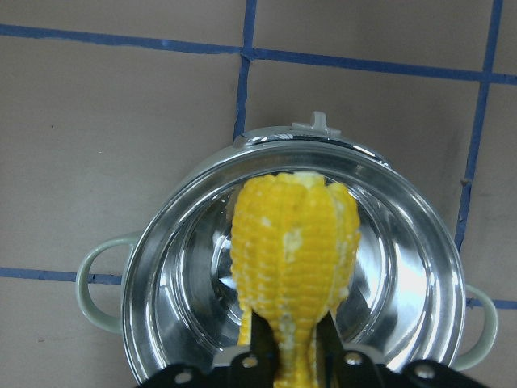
Query: Tell me whether the jaws would still fall short of the lid once pushed 26 cm along their axis.
A) Yes B) No
Result: B
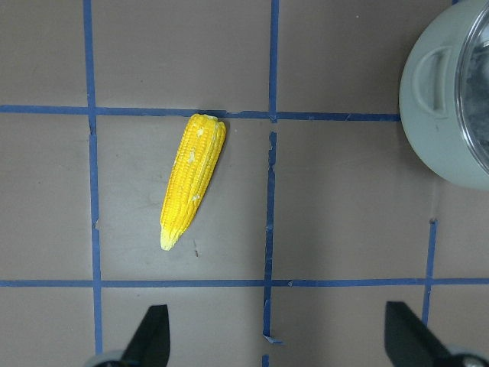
Query: Tell me whether the jaws would still fall short of the lid once pushed 40 cm along their axis.
A) No B) Yes
Result: A
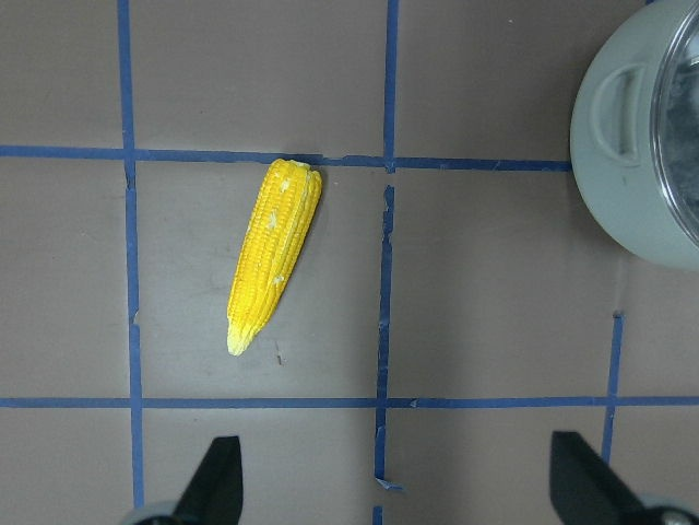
Query: Tell me whether the jaws would still fall short of the corn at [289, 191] once pushed 20 cm along their axis.
A) Yes B) No
Result: A
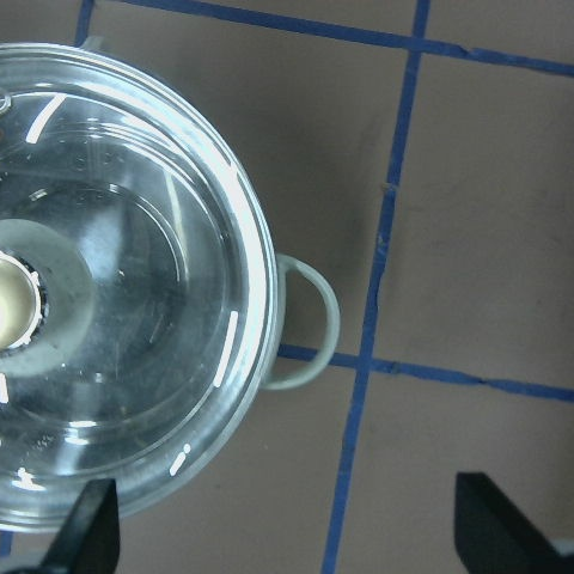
Query: Tell me whether the jaws would still fall short of the lid once pushed 5 cm along their axis.
A) No B) Yes
Result: B
